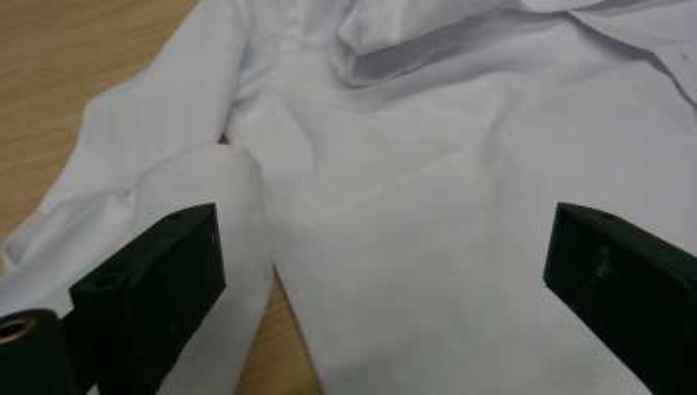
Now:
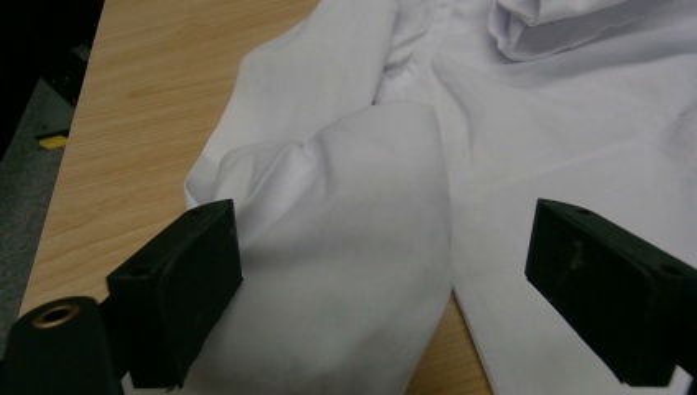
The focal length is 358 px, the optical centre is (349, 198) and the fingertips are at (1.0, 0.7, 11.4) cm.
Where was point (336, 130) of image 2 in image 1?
[151, 176]
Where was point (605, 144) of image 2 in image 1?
[434, 158]
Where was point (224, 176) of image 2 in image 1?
[39, 232]
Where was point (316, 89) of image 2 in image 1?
[161, 132]
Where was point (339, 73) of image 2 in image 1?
[183, 114]
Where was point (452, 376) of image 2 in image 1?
out of view
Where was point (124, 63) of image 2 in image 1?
out of view
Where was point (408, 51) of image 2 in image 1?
[257, 86]
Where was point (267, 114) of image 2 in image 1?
[114, 160]
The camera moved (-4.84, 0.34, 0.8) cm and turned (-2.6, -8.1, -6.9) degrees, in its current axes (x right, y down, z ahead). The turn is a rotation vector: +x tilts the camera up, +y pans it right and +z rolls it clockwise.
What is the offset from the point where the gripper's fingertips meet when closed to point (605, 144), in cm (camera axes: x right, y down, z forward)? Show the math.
Same point in image 1: (434, 158)
Lens distortion: small
Corrected for the turn = (434, 158) rotated by (2.6, 8.1, 6.9) degrees = (496, 153)
Parallax in x = 496 - 605 = -109 px
Pixels from centre = 496 - 349 = 147 px
Depth = (focal length · move right - pixels from centre · move ahead) / parallax = (358 · (-4.84) - 147 · 0.8) / (-109) = (-1732.72 - 117.6) / (-109) = -1850.32 / (-109) = 17.0 cm
Right of the camera = (x - centre x) · depth / focal length = (605 - 349) · 17.0 / 358 = 12.2 cm
Down from the camera = (y - centre y) · depth / focal length = (144 - 198) · 17.0 / 358 = -2.6 cm
Offset = (right, down, depth) - fingertips = (12.2, -2.6, 17.0) - (1.0, 0.7, 11.4) = (11.2, -3.3, 5.6) cm
Between the fingers? no
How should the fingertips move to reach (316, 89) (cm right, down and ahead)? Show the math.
Same point in image 1: (161, 132)
Lens distortion: small
Corrected for the turn = (161, 132) rotated by (2.6, 8.1, 6.9) degrees = (229, 101)
Parallax in x = 229 - 316 = -87 px
Pixels from centre = 229 - 349 = -120 px
Depth = (focal length · move right - pixels from centre · move ahead) / parallax = (358 · (-4.84) - (-120) · 0.8) / (-87) = (-1732.72 - (-96)) / (-87) = -1636.72 / (-87) = 18.8 cm
Right of the camera = (x - centre x) · depth / focal length = (316 - 349) · 18.8 / 358 = -1.7 cm
Down from the camera = (y - centre y) · depth / focal length = (89 - 198) · 18.8 / 358 = -5.7 cm
Offset = (right, down, depth) - fingertips = (-1.7, -5.7, 18.8) - (1.0, 0.7, 11.4) = (-2.7, -6.4, 7.4) cm
Between the fingers? no
